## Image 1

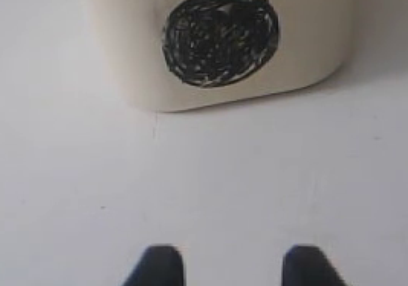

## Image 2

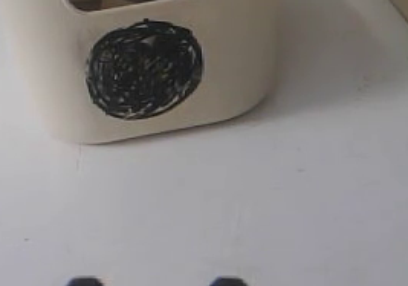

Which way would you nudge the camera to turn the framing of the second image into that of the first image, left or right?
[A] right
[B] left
B
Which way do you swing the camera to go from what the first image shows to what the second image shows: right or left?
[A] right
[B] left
A
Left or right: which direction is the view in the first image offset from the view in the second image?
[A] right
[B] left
B
